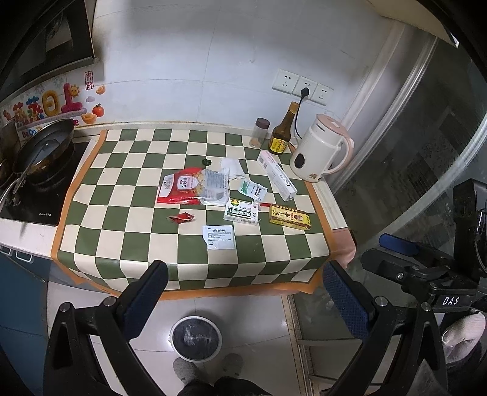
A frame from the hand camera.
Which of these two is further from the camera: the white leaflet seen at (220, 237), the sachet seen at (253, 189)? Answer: The sachet
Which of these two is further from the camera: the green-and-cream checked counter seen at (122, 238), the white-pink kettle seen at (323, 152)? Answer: The white-pink kettle
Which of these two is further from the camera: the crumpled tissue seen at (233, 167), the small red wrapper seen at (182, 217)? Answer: The crumpled tissue
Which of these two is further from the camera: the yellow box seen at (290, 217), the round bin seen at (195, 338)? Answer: The round bin
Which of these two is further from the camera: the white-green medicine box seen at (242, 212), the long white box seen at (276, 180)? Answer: The long white box
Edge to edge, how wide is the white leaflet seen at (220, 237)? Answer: 8.4 centimetres
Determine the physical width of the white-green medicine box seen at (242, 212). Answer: 6.4 centimetres
